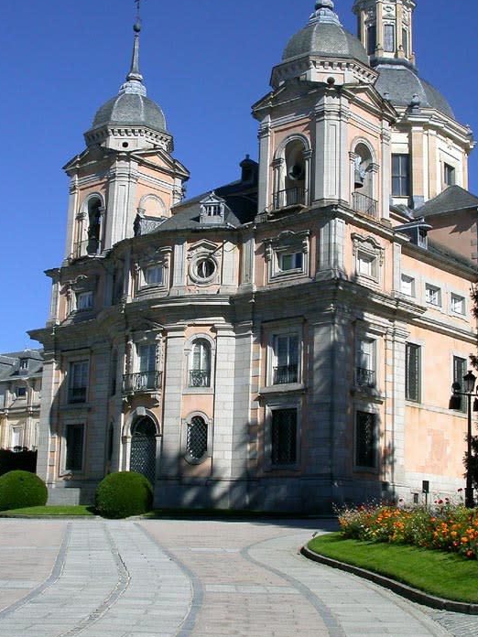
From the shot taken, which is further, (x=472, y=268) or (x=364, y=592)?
(x=472, y=268)

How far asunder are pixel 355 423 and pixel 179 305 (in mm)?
9496

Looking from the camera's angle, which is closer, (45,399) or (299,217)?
(299,217)

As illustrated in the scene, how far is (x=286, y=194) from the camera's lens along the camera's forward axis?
4362 cm

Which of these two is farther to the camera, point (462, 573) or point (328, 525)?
point (328, 525)

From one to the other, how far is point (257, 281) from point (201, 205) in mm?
4906

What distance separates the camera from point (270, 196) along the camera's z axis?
43959 mm

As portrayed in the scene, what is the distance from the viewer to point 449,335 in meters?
47.2

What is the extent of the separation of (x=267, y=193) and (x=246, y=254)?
3.07 metres

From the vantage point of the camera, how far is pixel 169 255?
146 ft

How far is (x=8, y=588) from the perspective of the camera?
51.9 ft

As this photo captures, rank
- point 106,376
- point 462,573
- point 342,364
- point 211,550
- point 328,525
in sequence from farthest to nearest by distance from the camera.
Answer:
point 106,376 → point 342,364 → point 328,525 → point 211,550 → point 462,573

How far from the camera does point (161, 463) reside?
42213 millimetres

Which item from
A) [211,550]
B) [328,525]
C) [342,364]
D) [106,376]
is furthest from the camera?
[106,376]

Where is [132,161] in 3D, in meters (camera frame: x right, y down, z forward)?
(-5.82, -8.56, 52.31)

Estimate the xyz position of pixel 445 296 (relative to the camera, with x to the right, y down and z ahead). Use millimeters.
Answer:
(10212, -1067, 47694)

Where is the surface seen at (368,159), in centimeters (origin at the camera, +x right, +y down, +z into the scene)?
(606, -743, 4493)

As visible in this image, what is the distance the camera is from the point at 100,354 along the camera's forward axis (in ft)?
163

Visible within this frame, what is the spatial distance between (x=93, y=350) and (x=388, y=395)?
53.7ft

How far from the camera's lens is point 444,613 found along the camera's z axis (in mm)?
15516

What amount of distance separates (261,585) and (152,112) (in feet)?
134

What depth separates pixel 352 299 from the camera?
40.5 metres

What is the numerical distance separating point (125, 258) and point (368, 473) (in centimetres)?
1584
